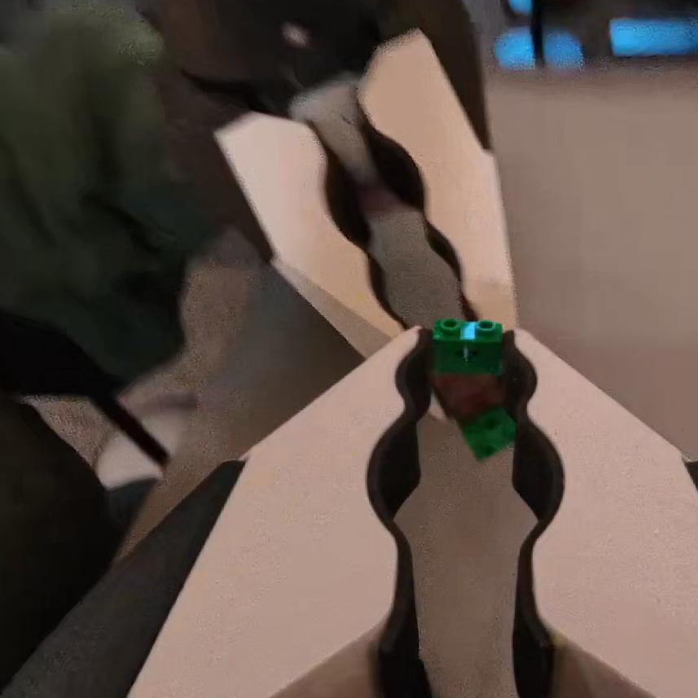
Prompt: Quick check: how far is the brown brick located at (462, 396) from the green two-stud brick located at (466, 346)? In inches, please. Reply in plain English.
Response: Around 1.1 inches.

Prompt: What distance separates the surface at (479, 429) from the surface at (285, 451)? In inches, please. Reply in plain English.
Response: About 3.3 inches.

Prompt: Nearer to camera: the green two-stud brick located at (466, 346), or the brown brick located at (462, 396)? Reply in plain English.
Response: It's the green two-stud brick.

Prompt: Checking: how far is the surface at (285, 451) from my camera right now? In inches, please. Reply in plain English.
Response: Maybe 3.9 inches.

Prompt: Could you figure out which of the surface at (546, 159) and the surface at (504, 37) is farther away? Reply in plain English.
Response: the surface at (504, 37)

Prompt: Estimate the distance from the camera to the surface at (307, 210). In inches, please. Reply in plain English.
Response: Around 7.5 inches.

